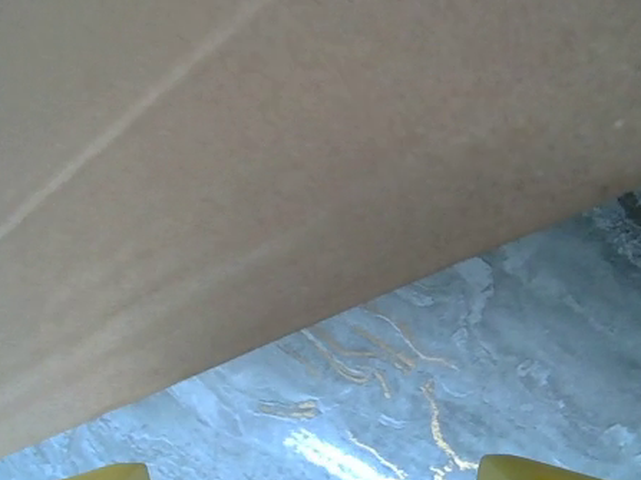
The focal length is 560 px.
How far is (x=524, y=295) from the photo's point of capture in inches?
5.46

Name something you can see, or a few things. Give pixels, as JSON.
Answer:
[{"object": "box", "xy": [277, 128]}]

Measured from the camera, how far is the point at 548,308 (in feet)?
0.444

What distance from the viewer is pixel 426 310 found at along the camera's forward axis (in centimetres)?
15.3

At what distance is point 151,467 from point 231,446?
0.150 ft

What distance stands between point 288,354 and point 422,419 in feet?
0.159

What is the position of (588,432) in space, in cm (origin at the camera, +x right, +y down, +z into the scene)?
(6.2, 4.5, 12.8)

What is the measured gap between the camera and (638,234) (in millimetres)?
126

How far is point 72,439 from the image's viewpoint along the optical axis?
24.3cm

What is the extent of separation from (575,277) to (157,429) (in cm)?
16.0

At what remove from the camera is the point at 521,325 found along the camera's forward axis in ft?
0.454

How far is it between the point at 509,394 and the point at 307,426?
6.4cm

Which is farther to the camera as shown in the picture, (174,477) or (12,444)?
(174,477)

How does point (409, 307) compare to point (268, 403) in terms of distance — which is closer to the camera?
point (409, 307)

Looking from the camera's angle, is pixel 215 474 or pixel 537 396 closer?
pixel 537 396

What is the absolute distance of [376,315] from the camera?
161mm

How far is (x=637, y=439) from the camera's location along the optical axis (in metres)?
0.122

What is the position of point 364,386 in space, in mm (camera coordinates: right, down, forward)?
(13, 43, 162)
